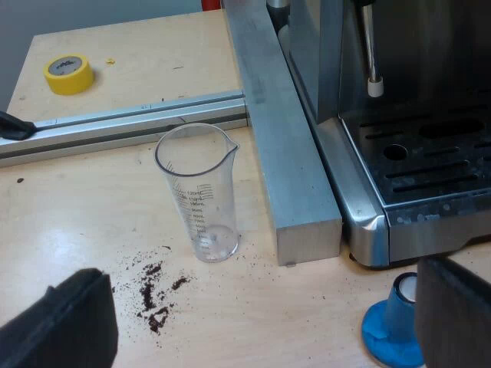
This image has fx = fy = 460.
> How wide should I open the fingers to get around the yellow tape roll at (69, 74)? Answer in centimetres.
5.2 cm
> Tell me the distance from the viewpoint to the yellow tape roll at (69, 74). Answer in centimetres.
56.0 cm
